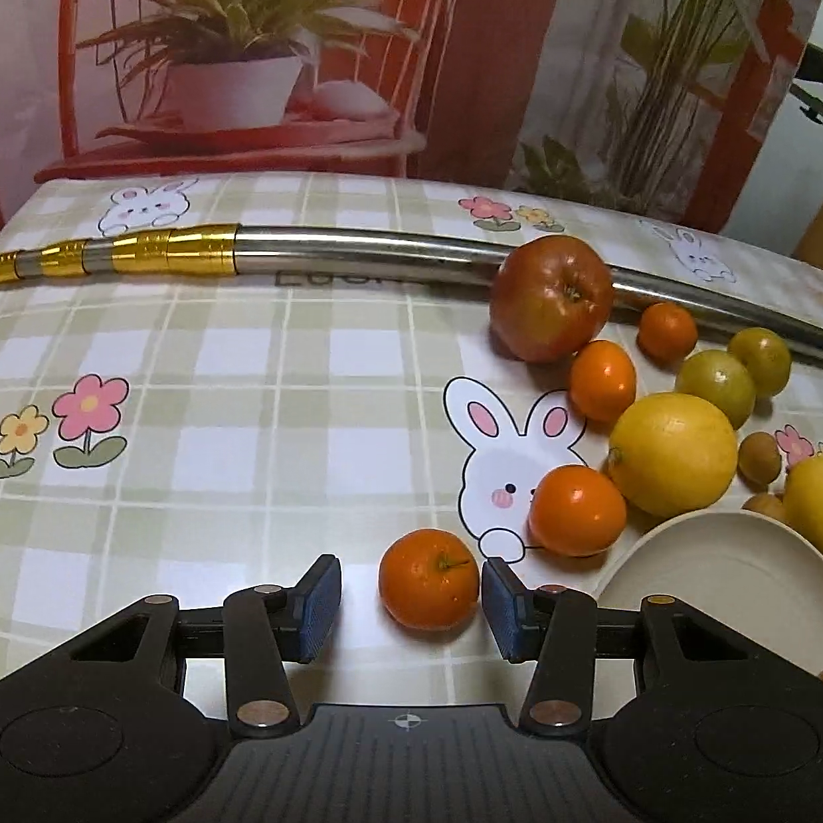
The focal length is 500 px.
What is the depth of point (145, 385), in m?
0.21
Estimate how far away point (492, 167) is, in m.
0.54
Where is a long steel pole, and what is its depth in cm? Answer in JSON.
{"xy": [366, 246], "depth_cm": 25.2}
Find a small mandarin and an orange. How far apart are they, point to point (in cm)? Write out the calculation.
Small mandarin: pixel (429, 578), depth ~ 15.3 cm
Orange: pixel (578, 511), depth ~ 17.3 cm
Difference across the image ~ 5.9 cm
Depth difference = 17.3 - 15.3 = 2.0 cm
Total distance = sqrt(difference across the image**2 + depth difference**2) = sqrt(5.9**2 + 2.0**2) = 6.2 cm
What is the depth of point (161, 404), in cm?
20.6
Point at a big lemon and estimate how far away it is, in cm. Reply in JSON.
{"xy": [673, 454], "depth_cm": 17.8}
